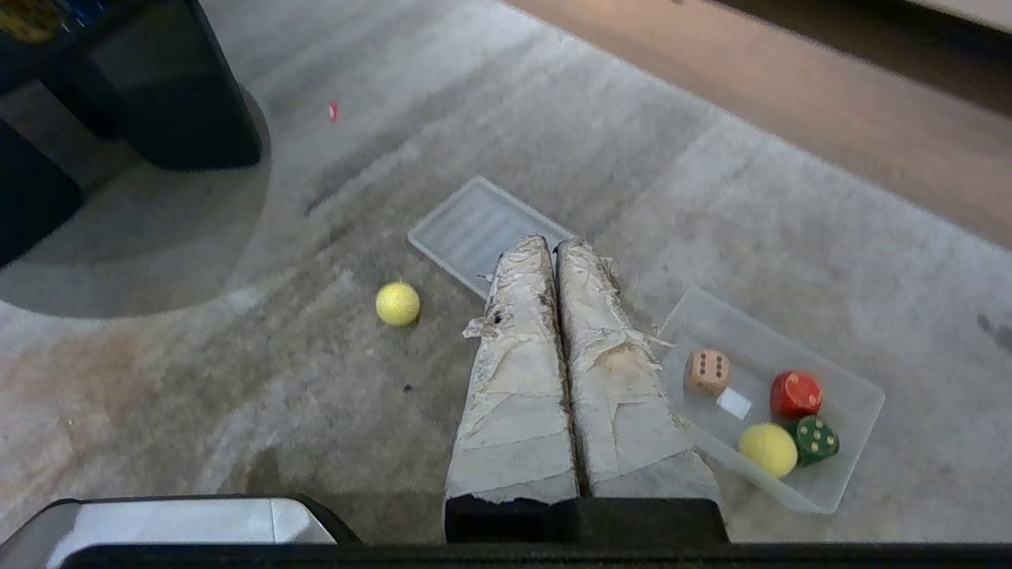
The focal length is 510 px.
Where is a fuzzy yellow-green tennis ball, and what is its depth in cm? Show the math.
Location: (768, 447)
Edges: (759, 464), (784, 428)
Size in the image = sqrt((784 - 759)**2 + (464 - 428)**2) = 44 px
True size ~ 5.5 cm
Depth = focal length * true size / size in the image = 510 * 5.5 / 44 = 63.8 cm
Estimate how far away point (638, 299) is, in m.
0.779
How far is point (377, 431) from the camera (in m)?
0.709
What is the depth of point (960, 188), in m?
0.847
